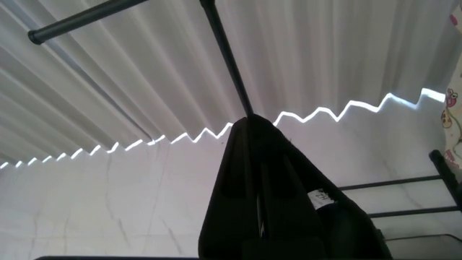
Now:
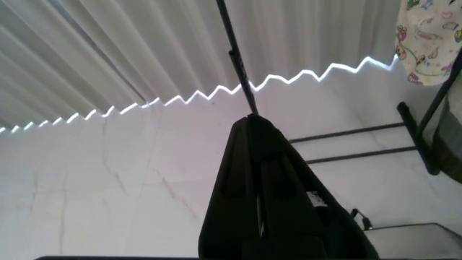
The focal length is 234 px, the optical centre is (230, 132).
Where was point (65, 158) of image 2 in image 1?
[67, 199]
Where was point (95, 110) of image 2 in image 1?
[99, 146]
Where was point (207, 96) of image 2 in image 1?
[216, 134]
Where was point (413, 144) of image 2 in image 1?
[454, 203]
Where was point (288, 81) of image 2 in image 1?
[303, 119]
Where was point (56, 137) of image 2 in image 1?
[59, 174]
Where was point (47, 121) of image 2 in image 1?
[50, 157]
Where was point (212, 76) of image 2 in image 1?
[220, 113]
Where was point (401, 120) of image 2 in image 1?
[437, 173]
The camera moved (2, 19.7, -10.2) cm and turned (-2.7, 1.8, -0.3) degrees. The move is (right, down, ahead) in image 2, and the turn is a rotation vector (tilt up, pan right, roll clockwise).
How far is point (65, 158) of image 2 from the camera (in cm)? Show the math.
Same point in image 1: (67, 199)
Lens distortion: small
Without the rotation = (67, 199) rotated by (2.7, -1.8, 0.3) degrees = (58, 188)
Parallax in y = 188 − 158 = 30 px
Pixels from centre = 188 − 132 = 56 px
Depth = (focal length × move down − pixels from centre × move ahead) / parallax = (234 × 19.7 − 56 × (-10.2)) / 30 = (4609.8 − (-571.2)) / 30 = 5181 / 30 = 172.7 cm
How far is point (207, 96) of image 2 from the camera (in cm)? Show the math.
Same point in image 1: (216, 134)
Lens distortion: small
Without the rotation = (216, 134) rotated by (2.7, -1.8, 0.3) degrees = (209, 123)
Parallax in y = 123 − 96 = 27 px
Pixels from centre = 123 − 132 = -9 px
Depth = (focal length × move down − pixels from centre × move ahead) / parallax = (234 × 19.7 − (-9) × (-10.2)) / 27 = (4609.8 − 91.8) / 27 = 4518 / 27 = 167.3 cm
